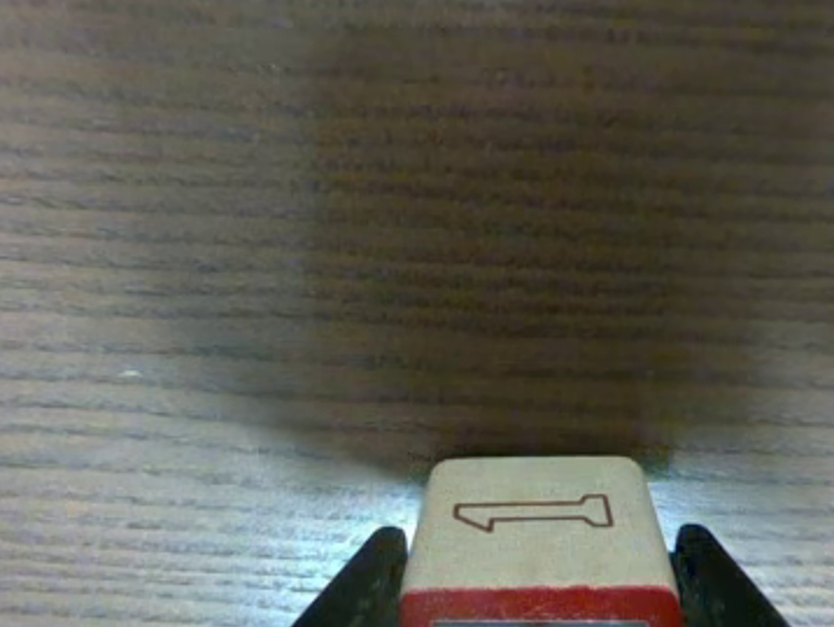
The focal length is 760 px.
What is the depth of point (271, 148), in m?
0.098
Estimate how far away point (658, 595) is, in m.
0.077
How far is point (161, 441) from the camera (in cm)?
10.7
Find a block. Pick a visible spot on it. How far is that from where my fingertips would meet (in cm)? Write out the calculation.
Where the fingertips would meet: at (517, 574), depth: about 9.5 cm
Block: at (536, 586), depth: about 7.6 cm
Forward = object depth - fingertip depth = 7.6 - 9.5 = -1.9 cm
Right of the fingertips: about 0.2 cm
Down from the fingertips: about -0.5 cm
Distance = sqrt(forward^2 + right^2 + down^2) = sqrt((-1.9)^2 + 0.2^2 + (-0.5)^2) = 2.0 cm
